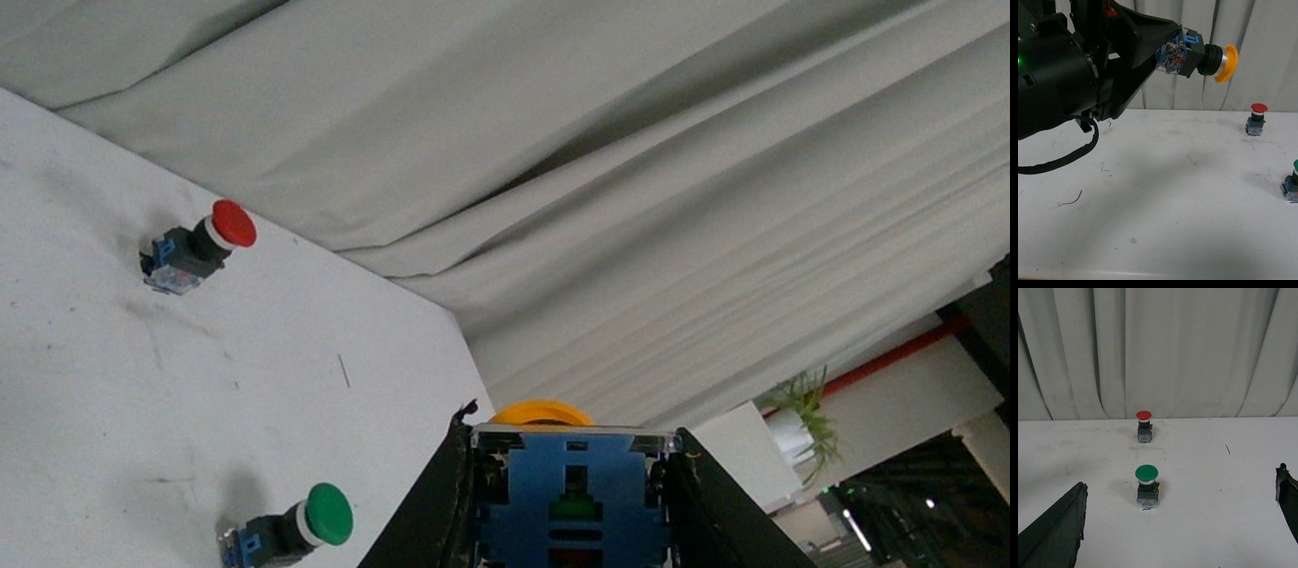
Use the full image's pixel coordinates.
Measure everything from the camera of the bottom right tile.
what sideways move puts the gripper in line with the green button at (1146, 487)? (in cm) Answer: left 2 cm
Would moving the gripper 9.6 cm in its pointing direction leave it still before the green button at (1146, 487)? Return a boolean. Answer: true
